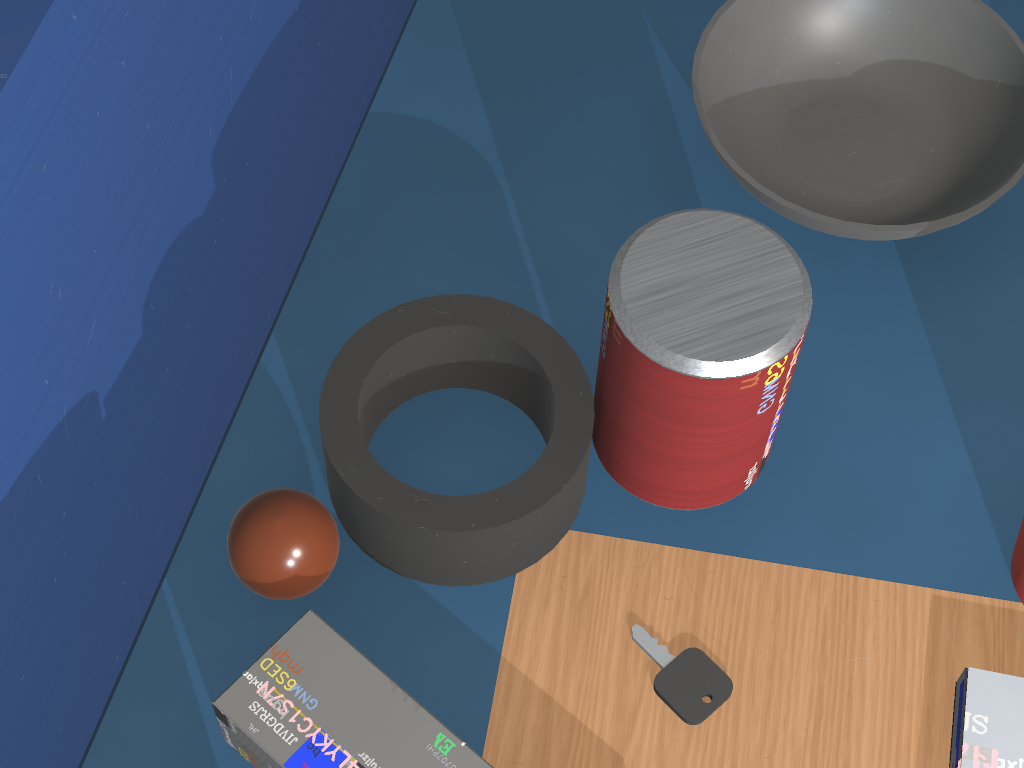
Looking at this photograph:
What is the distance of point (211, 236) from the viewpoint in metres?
0.86

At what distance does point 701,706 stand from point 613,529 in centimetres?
8.2

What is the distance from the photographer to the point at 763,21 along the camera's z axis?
81.8 centimetres

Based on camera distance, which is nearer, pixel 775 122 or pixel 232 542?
pixel 232 542

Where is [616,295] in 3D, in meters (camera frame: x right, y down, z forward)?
(0.038, -0.032, 0.641)

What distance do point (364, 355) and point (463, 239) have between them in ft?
0.36

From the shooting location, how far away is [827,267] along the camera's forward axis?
2.565 feet

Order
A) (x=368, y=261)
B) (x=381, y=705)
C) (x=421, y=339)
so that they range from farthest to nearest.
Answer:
(x=368, y=261), (x=421, y=339), (x=381, y=705)

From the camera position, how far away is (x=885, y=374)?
754 millimetres

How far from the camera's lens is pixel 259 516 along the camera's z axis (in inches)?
26.23

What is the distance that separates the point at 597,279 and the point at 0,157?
0.27 m

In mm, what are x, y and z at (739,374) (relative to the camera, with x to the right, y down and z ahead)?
(80, -3, 627)

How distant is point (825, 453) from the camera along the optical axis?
73.3cm

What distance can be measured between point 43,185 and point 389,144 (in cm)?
19.7

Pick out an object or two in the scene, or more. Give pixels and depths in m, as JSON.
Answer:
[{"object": "can", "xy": [697, 356], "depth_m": 0.626}]

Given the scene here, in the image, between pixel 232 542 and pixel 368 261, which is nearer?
pixel 232 542

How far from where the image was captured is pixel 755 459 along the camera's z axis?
698mm

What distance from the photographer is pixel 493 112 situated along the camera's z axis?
823 mm
